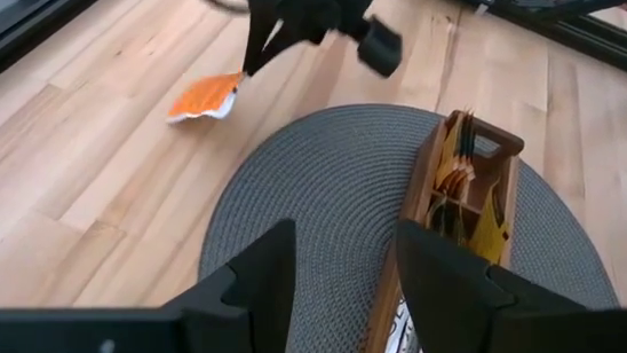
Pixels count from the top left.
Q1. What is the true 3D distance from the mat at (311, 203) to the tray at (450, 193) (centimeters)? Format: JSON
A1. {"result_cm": 11.5}

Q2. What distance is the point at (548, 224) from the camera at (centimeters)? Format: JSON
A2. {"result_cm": 37.0}

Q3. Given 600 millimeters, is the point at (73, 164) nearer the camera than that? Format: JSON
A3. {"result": true}

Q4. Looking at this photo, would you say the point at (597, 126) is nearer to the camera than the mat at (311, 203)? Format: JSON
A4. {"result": false}

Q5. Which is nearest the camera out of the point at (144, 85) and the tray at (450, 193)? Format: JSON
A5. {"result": "tray at (450, 193)"}

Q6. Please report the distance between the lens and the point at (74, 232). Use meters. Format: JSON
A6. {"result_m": 0.274}

